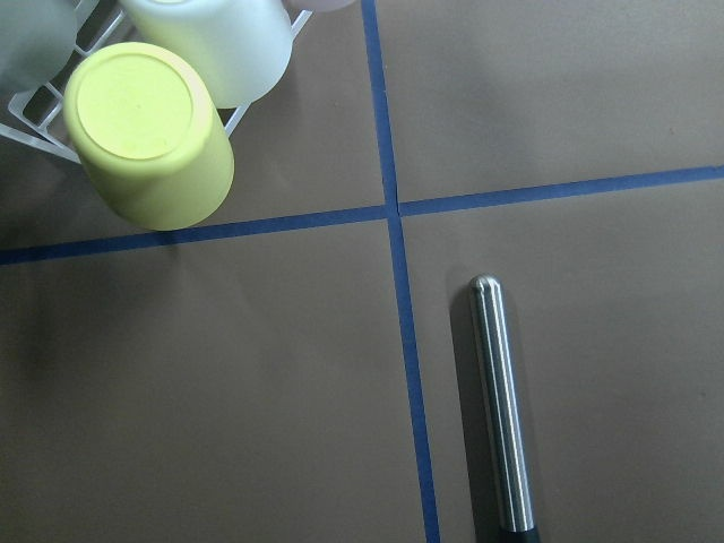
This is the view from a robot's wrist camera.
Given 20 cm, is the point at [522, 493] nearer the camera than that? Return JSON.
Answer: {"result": false}
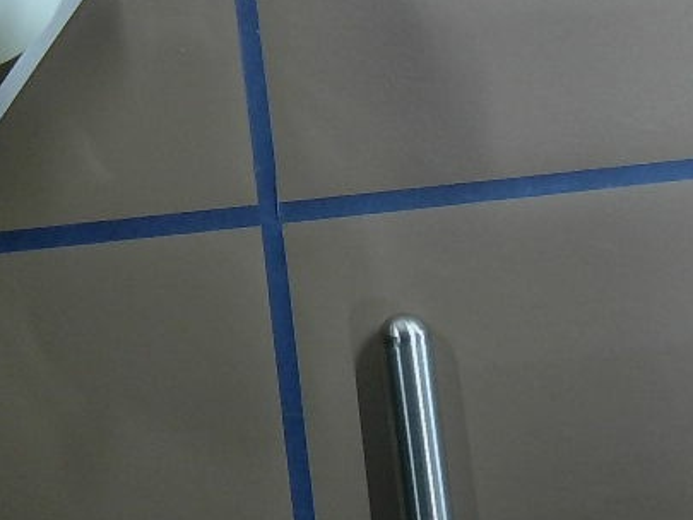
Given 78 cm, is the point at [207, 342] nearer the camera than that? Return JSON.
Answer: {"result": true}
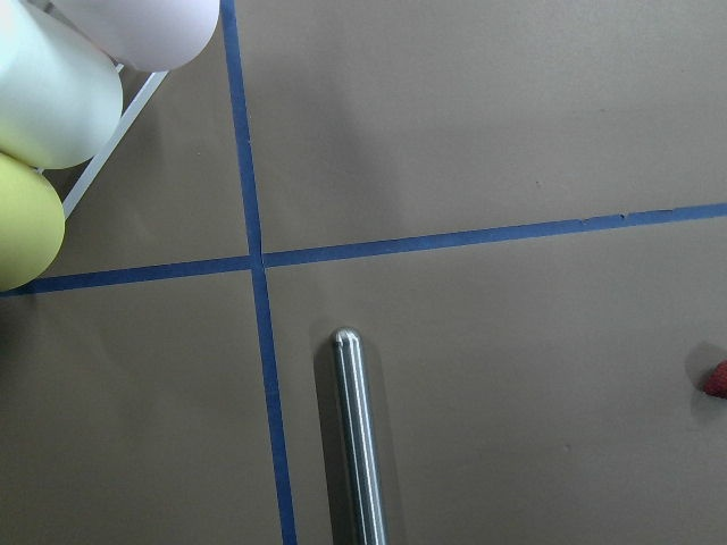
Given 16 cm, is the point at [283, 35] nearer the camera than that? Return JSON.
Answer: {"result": false}
